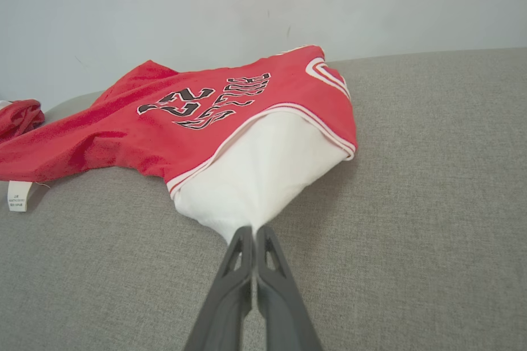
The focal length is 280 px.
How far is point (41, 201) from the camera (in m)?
0.285
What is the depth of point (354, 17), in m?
0.474
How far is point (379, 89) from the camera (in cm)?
27.7
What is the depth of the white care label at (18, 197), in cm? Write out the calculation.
Physical size ~ 3.2 cm
Edges: (17, 211), (21, 181)
Size in the image = sqrt((21 - 17)**2 + (211 - 181)**2) = 30 px
Distance = focal length * physical size / size in the image = 280 * 3.2 / 30 = 29.9 cm
